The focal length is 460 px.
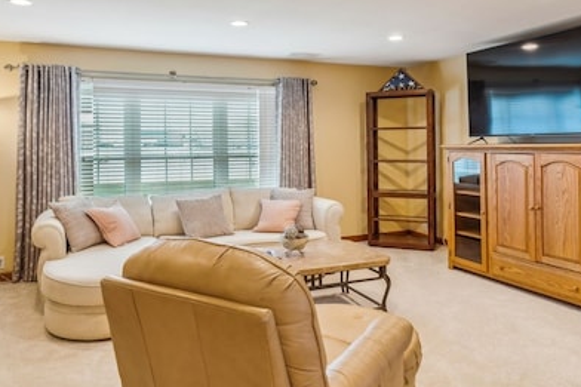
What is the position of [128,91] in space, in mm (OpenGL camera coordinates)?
(-1709, 1081, -4692)

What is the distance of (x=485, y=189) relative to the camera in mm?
4320

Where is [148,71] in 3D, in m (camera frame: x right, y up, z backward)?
(-1.51, 1.30, -4.73)

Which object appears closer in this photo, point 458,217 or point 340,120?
point 458,217

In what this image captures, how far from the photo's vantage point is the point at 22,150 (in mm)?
4213

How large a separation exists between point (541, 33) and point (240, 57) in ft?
9.93

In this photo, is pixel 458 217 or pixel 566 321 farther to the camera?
pixel 458 217

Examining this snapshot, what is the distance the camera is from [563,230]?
3609mm

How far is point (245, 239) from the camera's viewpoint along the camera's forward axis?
4.19 meters

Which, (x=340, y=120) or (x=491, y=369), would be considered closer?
(x=491, y=369)

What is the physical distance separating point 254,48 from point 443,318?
3061mm

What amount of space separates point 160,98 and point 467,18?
10.2 feet

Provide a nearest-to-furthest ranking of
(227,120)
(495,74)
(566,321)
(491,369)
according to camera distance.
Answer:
(491,369), (566,321), (495,74), (227,120)

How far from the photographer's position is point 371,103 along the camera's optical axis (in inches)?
217

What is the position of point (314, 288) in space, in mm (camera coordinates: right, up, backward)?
(186, -718, -3629)

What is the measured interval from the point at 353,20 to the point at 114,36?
215cm

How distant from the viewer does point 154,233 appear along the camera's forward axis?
4.32 metres

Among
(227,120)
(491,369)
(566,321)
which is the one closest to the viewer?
(491,369)

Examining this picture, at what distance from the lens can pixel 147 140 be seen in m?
4.81

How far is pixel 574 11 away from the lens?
338 cm

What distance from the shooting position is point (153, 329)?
1.44 m

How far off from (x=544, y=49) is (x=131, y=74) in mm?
3907

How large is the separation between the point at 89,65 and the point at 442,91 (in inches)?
160
